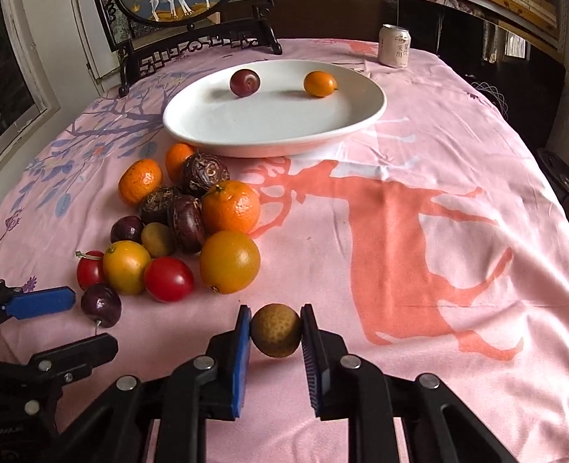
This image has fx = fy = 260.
Weighing the small brown longan at <275, 330> against the plate at <345, 118> for camera distance, the nearer is the small brown longan.
Between the spot at pixel <186, 414> and the drink can at <395, 45>, the one that lies farther from the camera is the drink can at <395, 45>.
The distance separating the spot at pixel <352, 327> and the spot at pixel <338, 272> is roughly 37 mm.
Of the spot at pixel <352, 327> and the spot at pixel <338, 272>, the more remote from the camera is the spot at pixel <338, 272>.
The distance between the lens and the spot at pixel <138, 360> is 128 mm.
